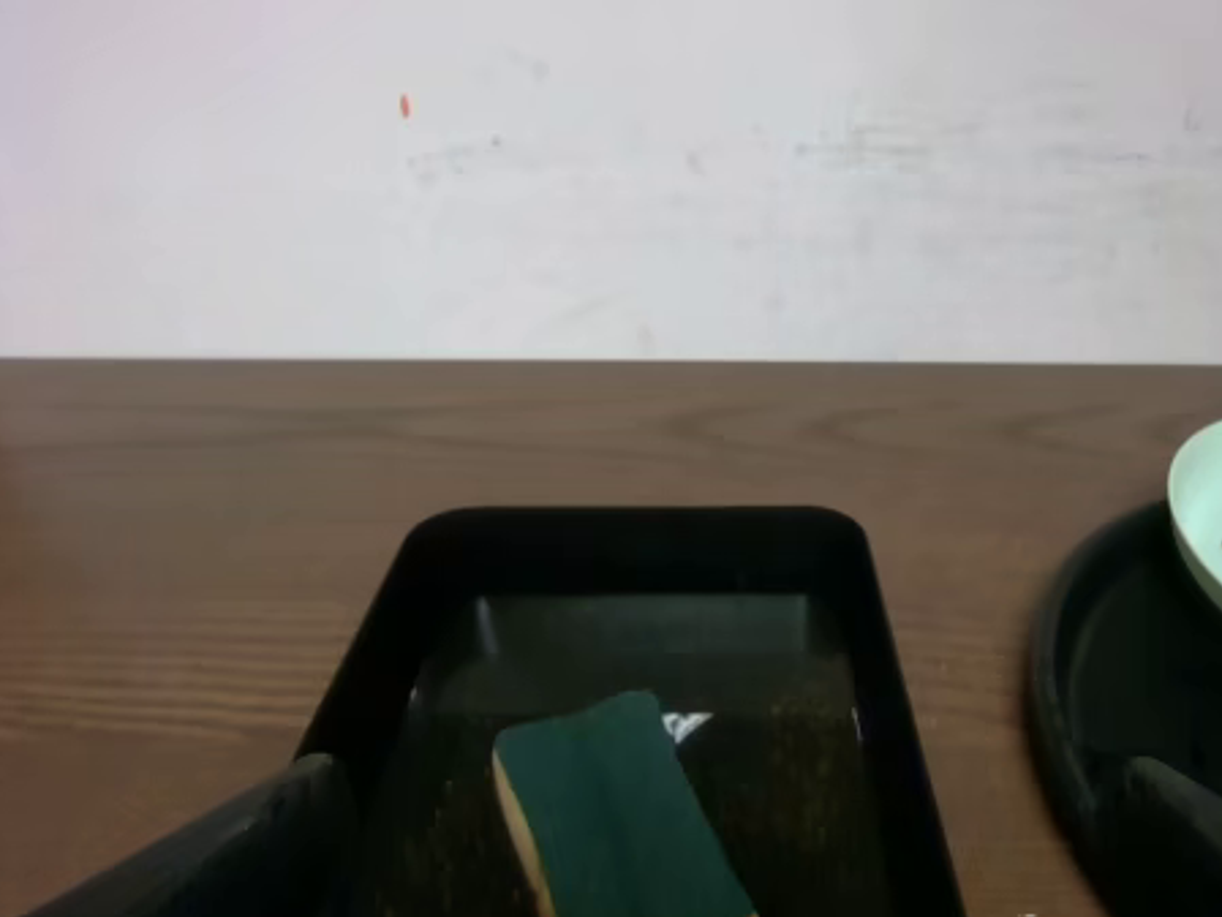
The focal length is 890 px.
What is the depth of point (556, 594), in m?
0.389
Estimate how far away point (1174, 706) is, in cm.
33.1
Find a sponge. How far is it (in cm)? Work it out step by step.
Pixel: (643, 899)
Edge pixels: (529, 881), (709, 828)
Apparent span = sqrt((709 - 529)**2 + (881 - 828)**2) = 188 px
Physical span ~ 5.1 cm
Distance = focal length * physical span / apparent span = 890 * 5.1 / 188 = 24.1 cm
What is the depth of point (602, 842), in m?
0.246
